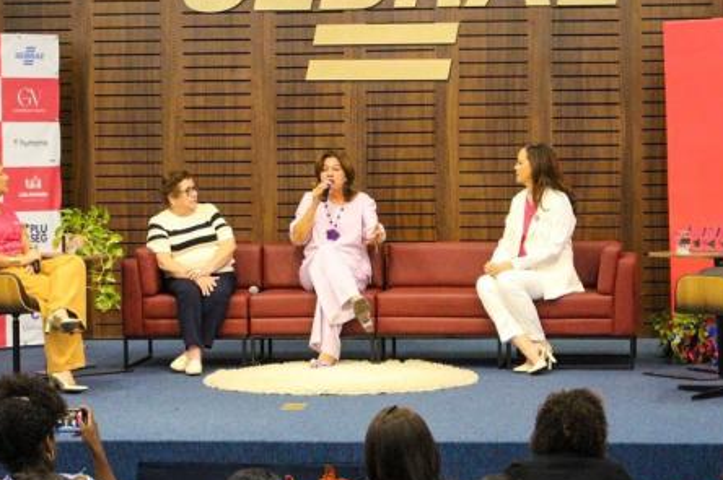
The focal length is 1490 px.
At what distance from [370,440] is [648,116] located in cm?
617

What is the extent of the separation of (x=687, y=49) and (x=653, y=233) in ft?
4.32

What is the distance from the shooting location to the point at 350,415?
6.53 m

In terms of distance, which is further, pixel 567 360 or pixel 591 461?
pixel 567 360

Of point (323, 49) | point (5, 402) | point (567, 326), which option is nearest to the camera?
point (5, 402)

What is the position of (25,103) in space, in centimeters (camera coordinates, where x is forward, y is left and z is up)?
(922, 207, 84)

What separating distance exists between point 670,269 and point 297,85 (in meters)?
2.66

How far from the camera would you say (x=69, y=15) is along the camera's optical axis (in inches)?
384

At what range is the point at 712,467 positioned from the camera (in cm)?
569

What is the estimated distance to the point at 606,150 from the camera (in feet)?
30.8

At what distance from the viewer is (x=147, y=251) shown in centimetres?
836

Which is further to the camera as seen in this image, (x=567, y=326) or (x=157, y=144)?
(x=157, y=144)

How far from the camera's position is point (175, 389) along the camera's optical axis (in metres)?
7.54

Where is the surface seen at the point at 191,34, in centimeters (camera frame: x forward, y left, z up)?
(968, 110, 133)

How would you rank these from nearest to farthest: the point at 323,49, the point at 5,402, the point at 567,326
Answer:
the point at 5,402
the point at 567,326
the point at 323,49

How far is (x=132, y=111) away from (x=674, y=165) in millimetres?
3516

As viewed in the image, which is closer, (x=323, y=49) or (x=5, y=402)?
(x=5, y=402)

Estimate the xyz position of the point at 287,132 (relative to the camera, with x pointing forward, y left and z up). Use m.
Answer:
(9.66, 0.48, 0.70)

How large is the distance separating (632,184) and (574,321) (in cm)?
161

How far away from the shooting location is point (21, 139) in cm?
923

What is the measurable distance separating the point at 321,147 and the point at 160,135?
1061 mm

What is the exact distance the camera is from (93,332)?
987 cm

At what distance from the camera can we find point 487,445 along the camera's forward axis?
579 cm
